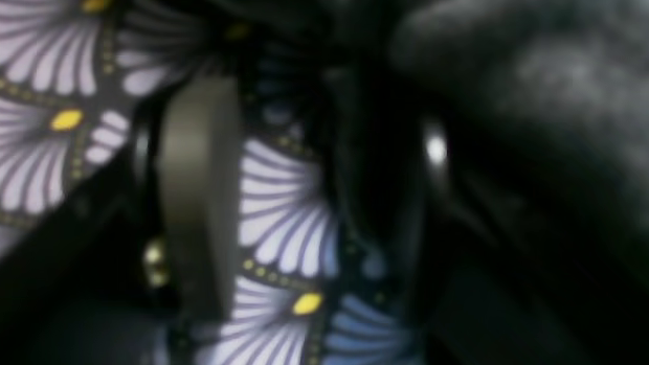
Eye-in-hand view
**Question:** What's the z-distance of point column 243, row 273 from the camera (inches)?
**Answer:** 4.7

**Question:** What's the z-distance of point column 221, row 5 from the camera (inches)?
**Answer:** 4.5

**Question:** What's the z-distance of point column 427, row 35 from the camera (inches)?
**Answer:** 3.4

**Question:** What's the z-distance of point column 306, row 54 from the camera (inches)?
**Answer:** 4.6

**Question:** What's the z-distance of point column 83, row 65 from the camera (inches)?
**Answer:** 4.6

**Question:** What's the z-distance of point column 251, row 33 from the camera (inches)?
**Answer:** 4.7

